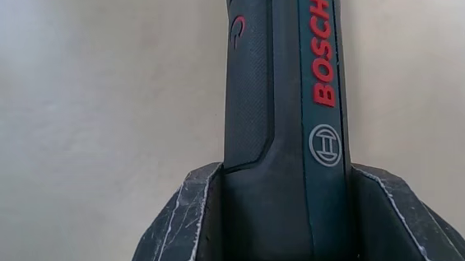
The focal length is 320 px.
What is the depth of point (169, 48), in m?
0.125
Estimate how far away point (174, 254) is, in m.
0.059
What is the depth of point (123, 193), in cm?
11.4
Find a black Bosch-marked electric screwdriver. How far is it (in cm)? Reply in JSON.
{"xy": [291, 250], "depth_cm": 7.6}
